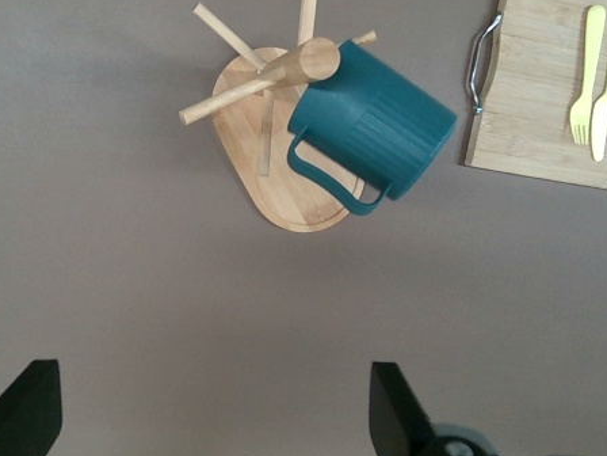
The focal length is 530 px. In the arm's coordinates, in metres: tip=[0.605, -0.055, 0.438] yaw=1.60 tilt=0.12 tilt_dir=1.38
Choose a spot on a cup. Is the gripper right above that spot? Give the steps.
Cup: at (366, 117)
Going straight down, the gripper lands at: (194, 206)
Offset right in the picture ≈ 0.115 m
Offset up in the picture ≈ 0.091 m
Picture right, in the arm's axes = (cos(yaw), sin(yaw)) = (cos(1.60), sin(1.60)) = (-0.029, 1.000)
Picture up, in the arm's axes = (-sin(yaw), cos(yaw)) = (-1.000, -0.029)
Move = offset right · picture right + offset up · picture up = 0.115 · (-0.029, 1.000) + 0.091 · (-1.000, -0.029) = (-0.094, 0.112) m
New position = tip + move = (0.605, -0.055) + (-0.094, 0.112) = (0.511, 0.057) m
Length of the move = √((-0.094)² + 0.112²) = 0.146 m
Lined up (within 0.02 m)? 0.146 ≥ 0.02, so no
